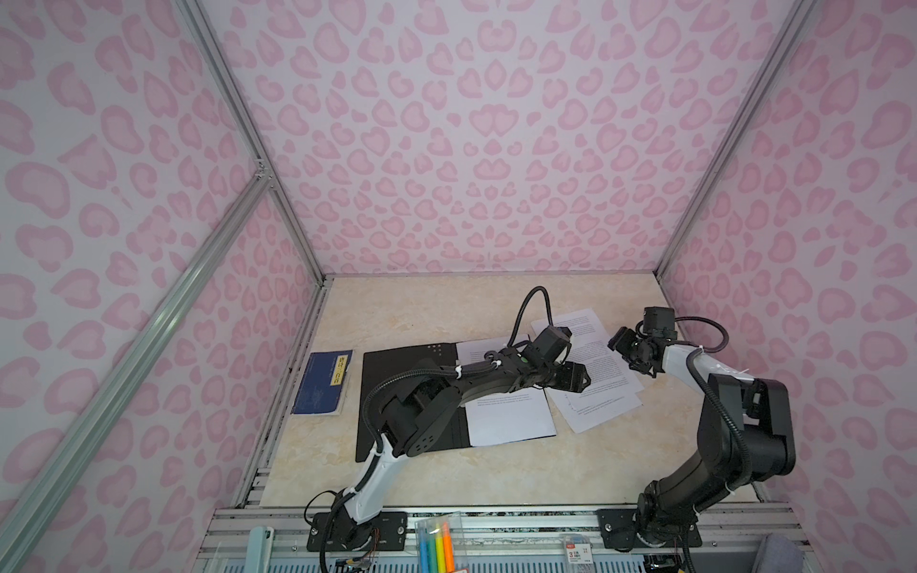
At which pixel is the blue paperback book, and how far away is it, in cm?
(322, 385), 95.6 cm
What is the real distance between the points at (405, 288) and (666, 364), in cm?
81.7
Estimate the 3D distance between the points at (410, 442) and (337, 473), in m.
0.423
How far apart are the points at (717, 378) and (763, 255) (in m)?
0.542
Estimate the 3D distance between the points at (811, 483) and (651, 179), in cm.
78.9
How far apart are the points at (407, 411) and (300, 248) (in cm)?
83.2
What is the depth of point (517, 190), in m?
1.033
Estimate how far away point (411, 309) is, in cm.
114.4
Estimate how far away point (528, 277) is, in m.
1.226
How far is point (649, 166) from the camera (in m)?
0.978
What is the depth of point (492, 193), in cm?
104.4
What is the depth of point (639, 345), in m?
0.822
